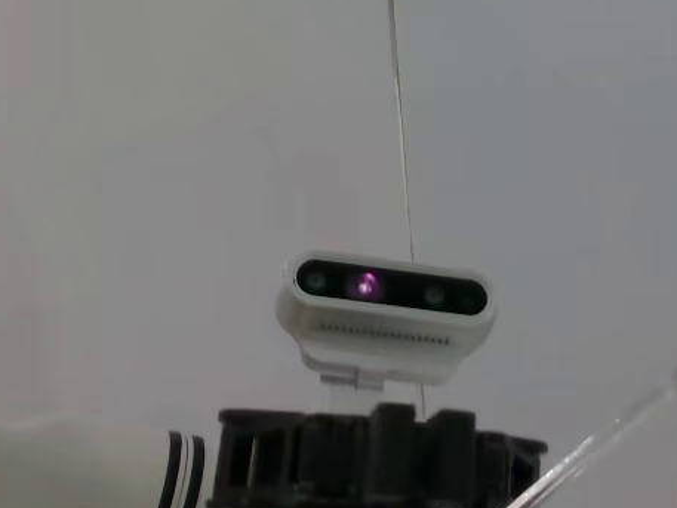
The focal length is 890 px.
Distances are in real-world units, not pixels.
> I'd like to know the distance between pixel <159, 209> and pixel <517, 162>.
Approx. 29.6 cm
> How far from the camera would you say pixel <657, 399> is?
Approx. 73.3 cm
> Pixel <525, 5> to pixel <657, 399>, how far?
Approx. 34.5 cm
> How far into the scene is pixel <298, 219>, counting from the camera?
Approx. 73.6 cm
> Need depth of pixel <525, 5> from the camera.
Approx. 73.6 cm
> I want to know how far pixel <517, 162> is from the camera.
Approx. 73.6 cm
> What's the 3D distance pixel <298, 219> to pixel <64, 59>?
Approx. 22.5 cm
> Find the distance between pixel <159, 209> and the camera.
Approx. 73.7 cm
